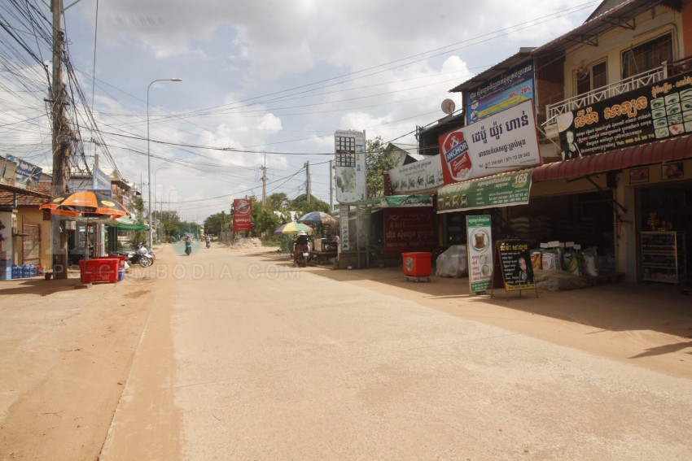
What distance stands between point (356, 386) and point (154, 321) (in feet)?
18.0

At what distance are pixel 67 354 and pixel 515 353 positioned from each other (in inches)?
244

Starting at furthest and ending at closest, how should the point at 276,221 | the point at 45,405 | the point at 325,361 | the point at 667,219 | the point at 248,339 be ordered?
the point at 276,221 → the point at 667,219 → the point at 248,339 → the point at 325,361 → the point at 45,405

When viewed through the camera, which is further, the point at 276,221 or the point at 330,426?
the point at 276,221

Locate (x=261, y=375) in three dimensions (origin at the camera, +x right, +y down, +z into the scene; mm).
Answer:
(-986, 1695, 4887)

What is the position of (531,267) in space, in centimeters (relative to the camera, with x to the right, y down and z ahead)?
(428, 85, 966)

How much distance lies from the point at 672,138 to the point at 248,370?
8321 millimetres

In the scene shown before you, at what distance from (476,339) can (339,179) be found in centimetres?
1361

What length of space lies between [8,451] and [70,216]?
1239 cm

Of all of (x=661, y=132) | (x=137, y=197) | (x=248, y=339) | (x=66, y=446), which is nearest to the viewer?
(x=66, y=446)

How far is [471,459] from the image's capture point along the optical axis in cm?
297

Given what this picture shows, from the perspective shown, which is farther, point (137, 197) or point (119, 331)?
point (137, 197)

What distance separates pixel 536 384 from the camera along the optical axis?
14.3 ft

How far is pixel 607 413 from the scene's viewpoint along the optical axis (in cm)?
363

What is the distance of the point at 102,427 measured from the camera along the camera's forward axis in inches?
147

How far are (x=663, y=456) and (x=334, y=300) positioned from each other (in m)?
7.65

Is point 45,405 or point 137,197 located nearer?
point 45,405

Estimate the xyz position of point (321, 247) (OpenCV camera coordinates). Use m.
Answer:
(-1.33, 0.94, 23.08)

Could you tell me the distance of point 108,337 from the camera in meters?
7.02

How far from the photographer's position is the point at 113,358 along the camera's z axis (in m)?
5.88

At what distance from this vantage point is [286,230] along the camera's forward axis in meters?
26.1

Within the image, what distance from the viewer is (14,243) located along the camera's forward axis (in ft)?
57.0

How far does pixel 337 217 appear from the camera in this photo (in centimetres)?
2736
